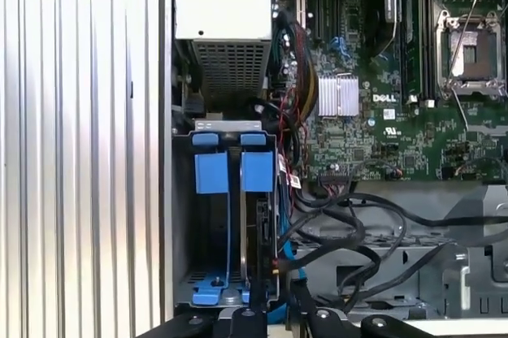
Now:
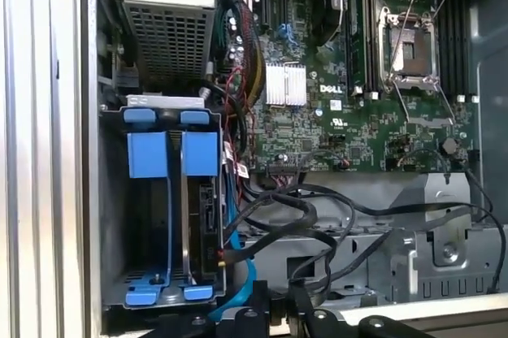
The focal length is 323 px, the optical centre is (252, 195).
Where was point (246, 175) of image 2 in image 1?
[299, 186]
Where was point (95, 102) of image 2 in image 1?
[169, 129]
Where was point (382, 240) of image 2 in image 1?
[433, 253]
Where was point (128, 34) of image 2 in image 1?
[194, 64]
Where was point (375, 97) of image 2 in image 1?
[432, 105]
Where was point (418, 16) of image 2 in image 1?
[482, 17]
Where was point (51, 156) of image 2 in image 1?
[125, 167]
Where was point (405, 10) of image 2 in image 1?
[467, 11]
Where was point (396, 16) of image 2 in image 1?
[456, 19]
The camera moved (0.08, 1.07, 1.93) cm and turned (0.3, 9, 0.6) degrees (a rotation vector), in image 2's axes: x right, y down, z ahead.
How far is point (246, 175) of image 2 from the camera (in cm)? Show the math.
Match in image 1: (299, 186)
Lens distortion: small
With the camera's turn undone = (299, 186) rotated by (-0.3, -9, -0.6) degrees = (248, 188)
Shift in y = 188 - 175 = 13 px
Pixels from centre = 188 - 195 = -7 px
Depth = (focal length · move down - pixels from centre · move ahead) / shift = (323 · 1.07 - (-7) · 1.93) / 13 = (345.61 - (-13.51)) / 13 = 359.12 / 13 = 27.6 cm
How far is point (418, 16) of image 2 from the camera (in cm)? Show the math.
Match in image 1: (482, 17)
Lens distortion: small
With the camera's turn undone = (482, 17) rotated by (-0.3, -9, -0.6) degrees = (411, 33)
Shift in y = 33 - 16 = 17 px
Pixels from centre = 33 - 195 = -162 px
Depth = (focal length · move down - pixels from centre · move ahead) / shift = (323 · 1.07 - (-162) · 1.93) / 17 = (345.61 - (-312.66)) / 17 = 658.27 / 17 = 38.7 cm
